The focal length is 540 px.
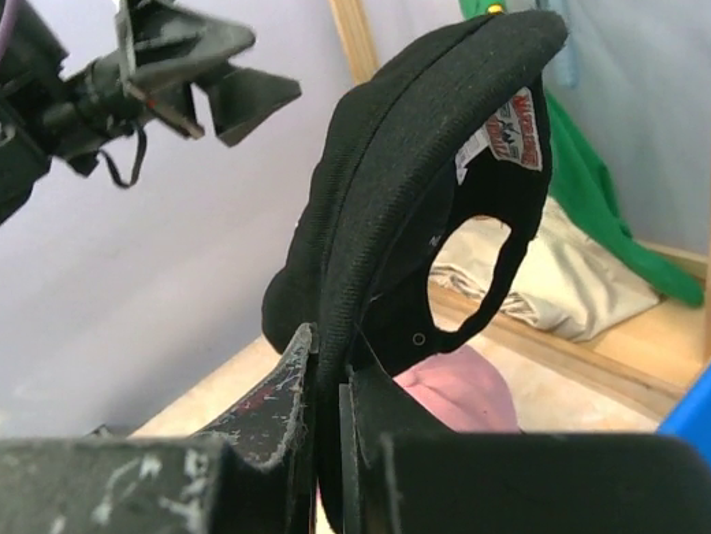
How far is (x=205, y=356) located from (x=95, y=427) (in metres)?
0.213

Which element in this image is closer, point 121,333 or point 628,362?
point 628,362

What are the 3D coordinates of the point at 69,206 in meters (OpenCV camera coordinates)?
(-0.414, -0.088, 0.763)

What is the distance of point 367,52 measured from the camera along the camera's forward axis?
2.681 ft

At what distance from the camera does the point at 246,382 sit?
2.835 feet

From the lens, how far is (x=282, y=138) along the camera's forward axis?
37.01 inches

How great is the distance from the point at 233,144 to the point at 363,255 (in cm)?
34.1

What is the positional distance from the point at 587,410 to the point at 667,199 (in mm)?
314

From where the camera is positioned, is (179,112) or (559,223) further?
(559,223)

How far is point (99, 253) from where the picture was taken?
0.808 meters

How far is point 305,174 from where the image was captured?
987 millimetres

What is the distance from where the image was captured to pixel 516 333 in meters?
0.708

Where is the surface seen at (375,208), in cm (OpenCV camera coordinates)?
(0.4, -1.1, 9.9)

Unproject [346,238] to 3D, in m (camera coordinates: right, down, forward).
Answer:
(-0.002, -0.006, 0.105)

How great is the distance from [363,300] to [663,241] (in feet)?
2.614

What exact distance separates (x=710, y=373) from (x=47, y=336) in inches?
33.37

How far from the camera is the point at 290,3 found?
0.877 metres

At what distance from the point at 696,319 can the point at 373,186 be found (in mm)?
727

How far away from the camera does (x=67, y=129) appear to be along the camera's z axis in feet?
1.298

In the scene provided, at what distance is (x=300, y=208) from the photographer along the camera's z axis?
1000 mm

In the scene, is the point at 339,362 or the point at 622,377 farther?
the point at 622,377

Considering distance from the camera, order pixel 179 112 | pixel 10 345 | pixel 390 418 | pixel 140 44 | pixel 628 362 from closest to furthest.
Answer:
pixel 390 418
pixel 140 44
pixel 179 112
pixel 628 362
pixel 10 345

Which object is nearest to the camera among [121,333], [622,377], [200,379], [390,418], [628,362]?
[390,418]
